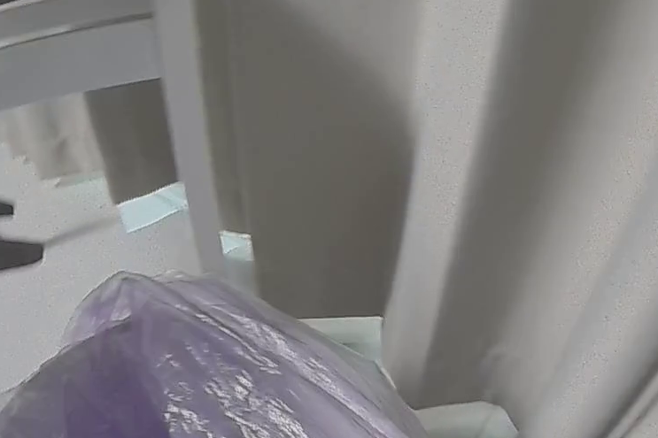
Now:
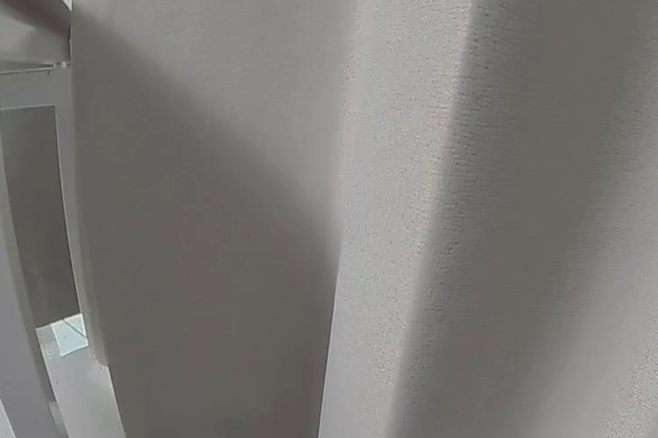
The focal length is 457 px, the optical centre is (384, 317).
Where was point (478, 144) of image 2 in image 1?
[508, 76]
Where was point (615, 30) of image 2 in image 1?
[586, 12]
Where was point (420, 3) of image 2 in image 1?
out of view
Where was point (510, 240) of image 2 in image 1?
[524, 124]
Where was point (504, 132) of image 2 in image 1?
[521, 69]
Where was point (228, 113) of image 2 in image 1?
[341, 34]
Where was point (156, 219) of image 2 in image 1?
[288, 106]
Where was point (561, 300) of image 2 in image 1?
[554, 159]
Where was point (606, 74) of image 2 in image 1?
[580, 36]
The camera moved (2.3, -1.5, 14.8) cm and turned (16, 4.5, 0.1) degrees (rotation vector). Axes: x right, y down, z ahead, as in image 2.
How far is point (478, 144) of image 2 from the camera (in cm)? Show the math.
In image 1: (508, 76)
Lens distortion: too large to triangulate
Estimated depth ≈ 13.2 cm
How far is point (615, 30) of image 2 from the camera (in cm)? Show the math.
In image 1: (586, 12)
Lens distortion: too large to triangulate
Estimated depth ≈ 12.2 cm
